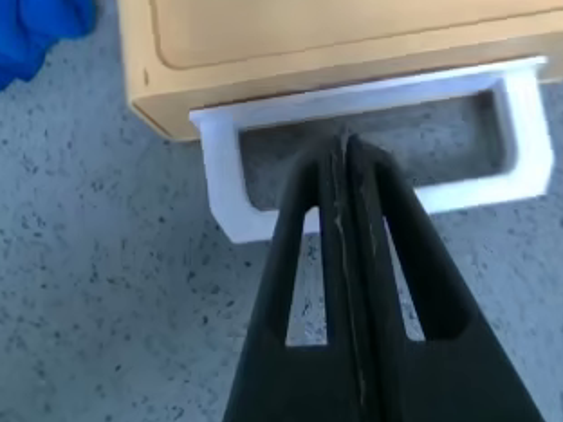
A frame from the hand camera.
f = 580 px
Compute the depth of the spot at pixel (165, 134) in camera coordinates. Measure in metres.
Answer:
Its depth is about 0.264 m.
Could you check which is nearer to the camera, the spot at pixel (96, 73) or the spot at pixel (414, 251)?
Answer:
The spot at pixel (414, 251).
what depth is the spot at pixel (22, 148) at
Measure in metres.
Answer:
Depth: 0.299 m.
